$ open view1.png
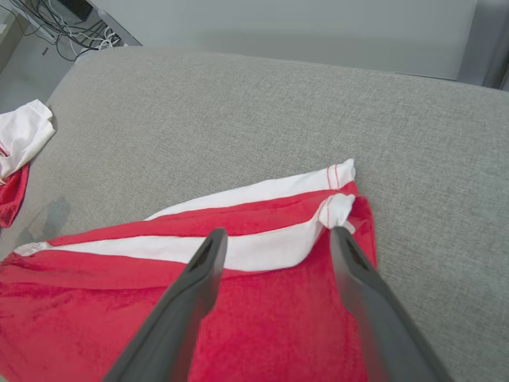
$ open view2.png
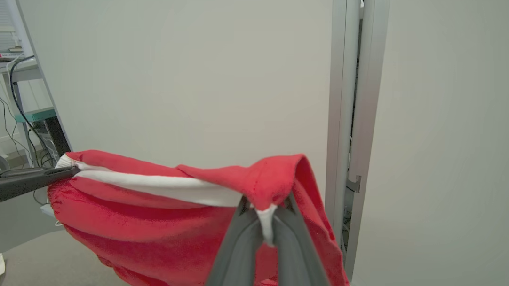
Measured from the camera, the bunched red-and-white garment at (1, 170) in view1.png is 14.5 in away.
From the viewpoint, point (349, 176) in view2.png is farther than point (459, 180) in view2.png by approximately 3.7 in.
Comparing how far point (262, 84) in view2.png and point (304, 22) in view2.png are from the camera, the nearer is point (304, 22) in view2.png.
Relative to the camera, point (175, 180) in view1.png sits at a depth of 10.3 in.
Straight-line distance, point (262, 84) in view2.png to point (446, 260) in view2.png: 16.7 in.
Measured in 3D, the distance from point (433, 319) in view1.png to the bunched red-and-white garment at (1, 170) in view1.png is 19.9 in.
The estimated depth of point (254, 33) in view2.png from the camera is 16.0 in.
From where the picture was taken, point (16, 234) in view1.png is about 14.0 in away.
